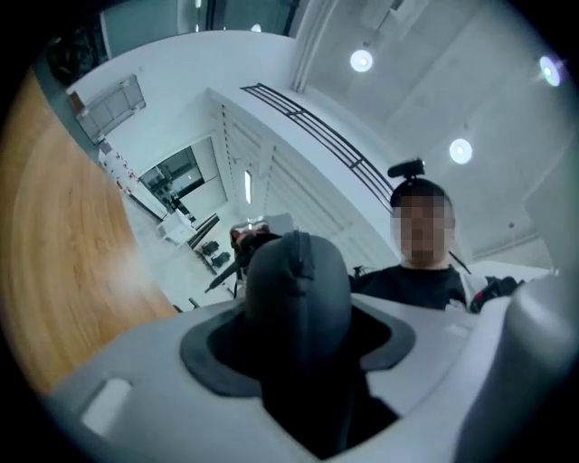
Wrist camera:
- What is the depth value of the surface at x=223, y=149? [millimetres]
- Roughly 3057 millimetres from the viewpoint.
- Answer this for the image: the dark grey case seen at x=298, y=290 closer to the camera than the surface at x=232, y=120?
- yes
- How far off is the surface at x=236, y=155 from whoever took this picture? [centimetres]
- I'd estimate 293.3 centimetres.
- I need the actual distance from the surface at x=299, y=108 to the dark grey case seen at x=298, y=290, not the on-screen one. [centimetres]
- The distance is about 315.9 centimetres.
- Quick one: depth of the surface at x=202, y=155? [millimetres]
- Maybe 2968 millimetres.
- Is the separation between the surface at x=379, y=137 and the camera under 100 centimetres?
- no
